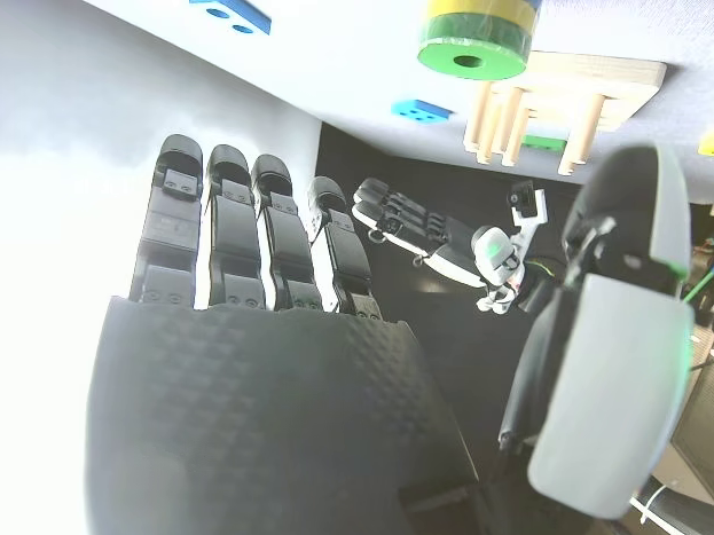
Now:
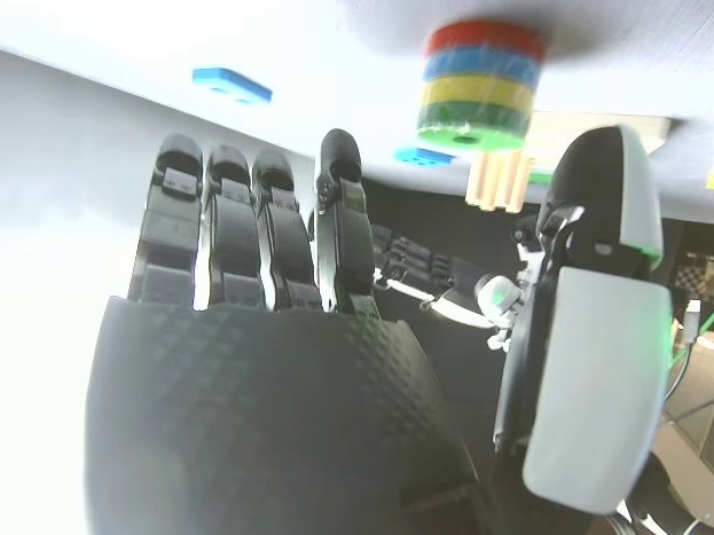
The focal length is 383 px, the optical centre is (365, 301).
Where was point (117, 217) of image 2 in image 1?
[107, 153]
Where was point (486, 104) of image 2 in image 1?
[489, 16]
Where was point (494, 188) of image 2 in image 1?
[491, 134]
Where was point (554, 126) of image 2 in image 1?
[553, 68]
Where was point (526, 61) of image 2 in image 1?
out of view
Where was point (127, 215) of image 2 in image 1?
[118, 153]
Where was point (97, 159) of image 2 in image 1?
[88, 90]
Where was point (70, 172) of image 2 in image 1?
[59, 100]
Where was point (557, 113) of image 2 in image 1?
[558, 55]
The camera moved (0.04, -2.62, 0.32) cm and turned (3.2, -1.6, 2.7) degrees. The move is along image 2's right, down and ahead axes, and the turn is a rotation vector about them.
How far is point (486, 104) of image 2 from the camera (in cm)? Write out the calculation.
Same point in image 1: (489, 16)
Lens distortion: too large to triangulate
Estimated depth ≈ 13.4 cm
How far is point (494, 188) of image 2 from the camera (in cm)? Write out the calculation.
Same point in image 1: (491, 134)
Lens distortion: small
Corrected for the turn = (491, 134) rotated by (-3.2, 1.6, -2.7) degrees = (492, 152)
Disparity in y = 152 − 188 = -36 px
Pixels from centre = 152 − 301 = -149 px
Depth = (focal length × move down − pixels from centre × move ahead) ÷ disparity = (383 × (-2.62) − (-149) × 0.32) ÷ (-36) = (-1003.46 − (-47.68)) ÷ (-36) = -955.78 ÷ (-36) = 26.5 cm
